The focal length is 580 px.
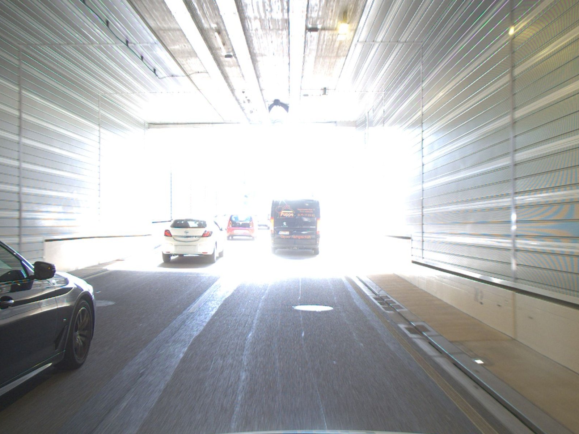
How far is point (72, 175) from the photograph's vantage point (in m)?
15.2

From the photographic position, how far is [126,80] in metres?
15.7

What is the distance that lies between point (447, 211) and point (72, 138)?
389 inches

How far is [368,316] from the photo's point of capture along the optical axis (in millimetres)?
9234

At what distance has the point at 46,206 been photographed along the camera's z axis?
1360 cm

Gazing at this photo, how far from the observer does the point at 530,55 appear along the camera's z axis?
6.86m

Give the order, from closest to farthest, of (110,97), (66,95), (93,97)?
(66,95)
(93,97)
(110,97)

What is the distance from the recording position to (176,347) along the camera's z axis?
6824 mm

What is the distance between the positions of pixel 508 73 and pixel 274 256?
1524 cm

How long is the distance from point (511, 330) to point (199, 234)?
1185 cm

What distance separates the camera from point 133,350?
262 inches

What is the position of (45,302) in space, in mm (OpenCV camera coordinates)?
(-2084, 699, 5027)

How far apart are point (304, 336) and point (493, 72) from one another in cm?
433

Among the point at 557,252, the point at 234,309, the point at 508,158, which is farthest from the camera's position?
the point at 234,309

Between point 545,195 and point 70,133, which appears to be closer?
point 545,195

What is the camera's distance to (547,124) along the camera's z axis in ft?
20.9

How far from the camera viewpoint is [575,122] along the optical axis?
578cm

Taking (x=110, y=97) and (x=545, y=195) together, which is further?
(x=110, y=97)

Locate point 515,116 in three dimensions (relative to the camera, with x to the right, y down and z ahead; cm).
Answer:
(283, -120, 728)

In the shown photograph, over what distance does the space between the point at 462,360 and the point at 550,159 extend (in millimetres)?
2321

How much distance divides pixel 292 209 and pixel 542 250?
637 inches

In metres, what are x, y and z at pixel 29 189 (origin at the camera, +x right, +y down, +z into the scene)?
(-5.65, -0.57, 12.77)

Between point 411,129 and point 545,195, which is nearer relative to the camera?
point 545,195
